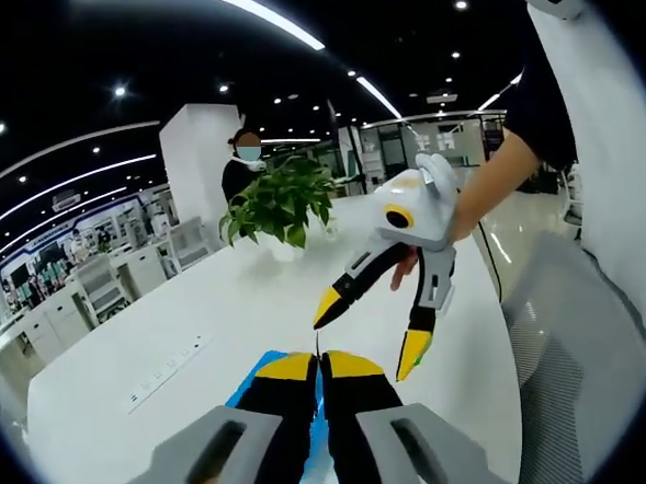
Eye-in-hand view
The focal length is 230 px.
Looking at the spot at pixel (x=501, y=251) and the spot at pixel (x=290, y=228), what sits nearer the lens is the spot at pixel (x=290, y=228).
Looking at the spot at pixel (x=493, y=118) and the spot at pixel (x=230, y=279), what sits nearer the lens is the spot at pixel (x=230, y=279).
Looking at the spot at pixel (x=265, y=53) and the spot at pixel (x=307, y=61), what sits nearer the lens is the spot at pixel (x=265, y=53).
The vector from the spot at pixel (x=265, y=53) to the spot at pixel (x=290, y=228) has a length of 10 feet.
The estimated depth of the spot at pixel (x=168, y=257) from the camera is 7 feet.
